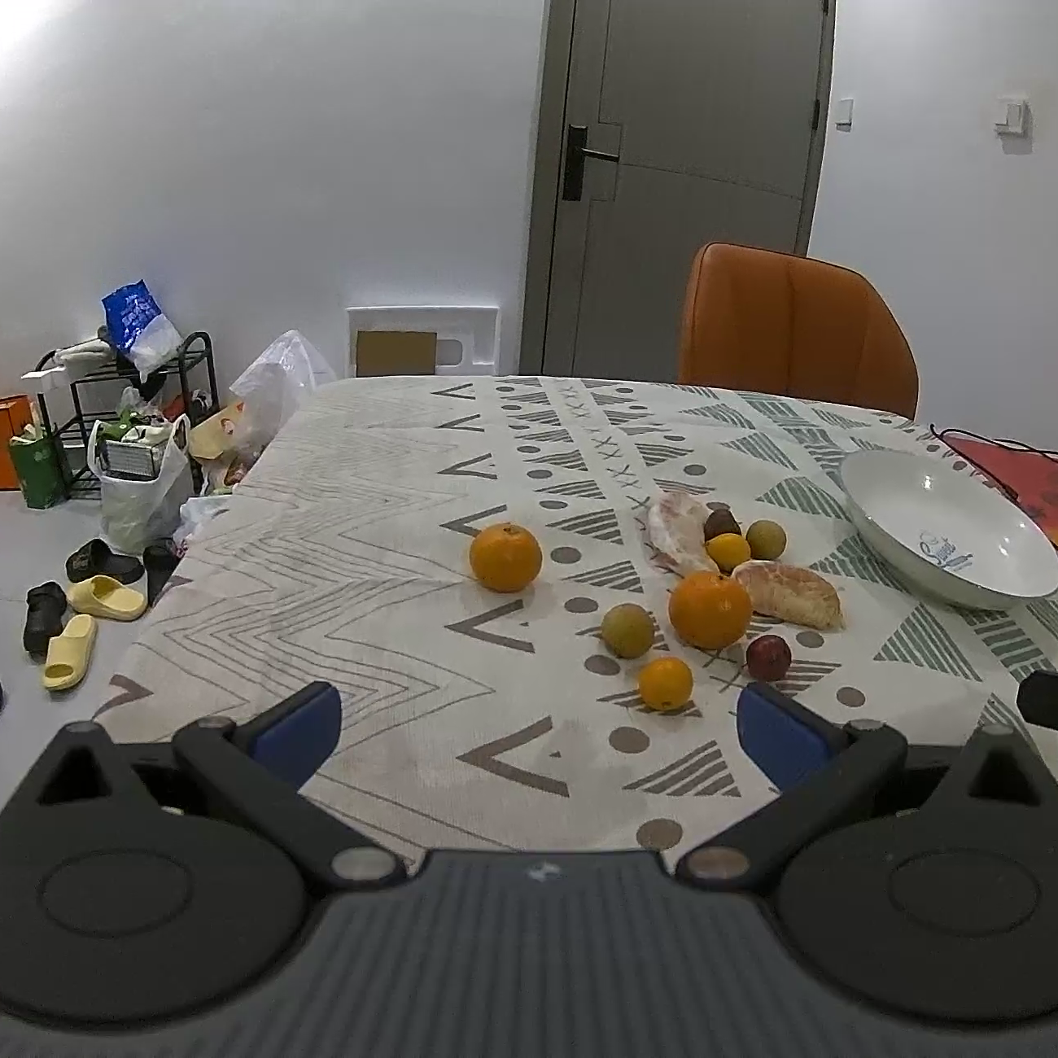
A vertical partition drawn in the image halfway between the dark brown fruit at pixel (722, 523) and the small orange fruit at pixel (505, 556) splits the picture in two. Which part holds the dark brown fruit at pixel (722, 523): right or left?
right
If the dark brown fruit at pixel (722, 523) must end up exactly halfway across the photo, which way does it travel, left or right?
left
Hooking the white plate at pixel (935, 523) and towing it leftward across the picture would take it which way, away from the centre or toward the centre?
toward the centre
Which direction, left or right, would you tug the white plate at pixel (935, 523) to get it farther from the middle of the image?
right
